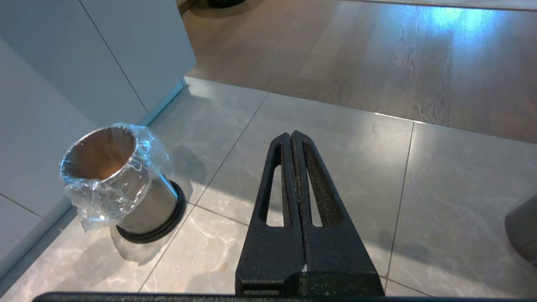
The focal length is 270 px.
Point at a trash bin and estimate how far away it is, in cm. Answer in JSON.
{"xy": [120, 190], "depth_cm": 60.6}
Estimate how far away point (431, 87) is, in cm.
107.6
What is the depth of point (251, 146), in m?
0.98
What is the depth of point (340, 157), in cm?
90.6
